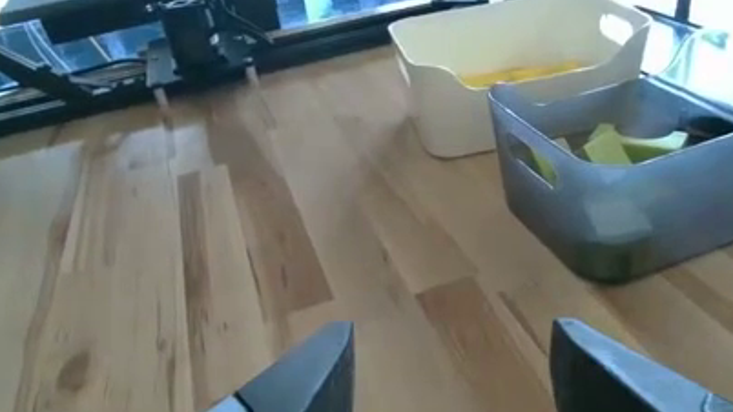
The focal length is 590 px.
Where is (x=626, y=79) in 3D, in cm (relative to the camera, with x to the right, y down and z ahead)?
(20.7, -10.1, 46.5)

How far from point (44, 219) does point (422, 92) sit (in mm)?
325

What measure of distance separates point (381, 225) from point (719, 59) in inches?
10.72

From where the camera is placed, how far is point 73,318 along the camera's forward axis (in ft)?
1.23

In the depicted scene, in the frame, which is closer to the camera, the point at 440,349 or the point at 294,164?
the point at 440,349

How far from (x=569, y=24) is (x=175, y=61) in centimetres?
43.9

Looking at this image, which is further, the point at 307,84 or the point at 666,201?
the point at 307,84

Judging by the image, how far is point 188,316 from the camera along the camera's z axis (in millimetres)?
358

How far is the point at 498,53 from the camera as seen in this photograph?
22.68 inches

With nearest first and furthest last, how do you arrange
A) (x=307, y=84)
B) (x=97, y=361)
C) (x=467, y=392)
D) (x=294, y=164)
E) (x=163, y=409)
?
(x=467, y=392) < (x=163, y=409) < (x=97, y=361) < (x=294, y=164) < (x=307, y=84)

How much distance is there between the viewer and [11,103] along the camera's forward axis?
0.72 metres

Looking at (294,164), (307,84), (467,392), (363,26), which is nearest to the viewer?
(467,392)

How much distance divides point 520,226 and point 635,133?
134mm

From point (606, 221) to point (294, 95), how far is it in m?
0.43

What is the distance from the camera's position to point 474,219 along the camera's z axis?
400 mm

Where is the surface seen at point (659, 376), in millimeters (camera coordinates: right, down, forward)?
(40, 23, 77)

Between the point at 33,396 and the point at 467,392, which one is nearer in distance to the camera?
the point at 467,392

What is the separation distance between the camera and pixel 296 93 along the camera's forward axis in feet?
2.17

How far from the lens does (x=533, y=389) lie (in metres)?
0.27

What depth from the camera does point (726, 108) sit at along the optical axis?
1.393 ft

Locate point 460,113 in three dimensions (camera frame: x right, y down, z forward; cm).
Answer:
(7.4, -7.1, 46.1)

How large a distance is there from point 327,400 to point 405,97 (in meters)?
0.54

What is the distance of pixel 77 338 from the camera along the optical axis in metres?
0.36
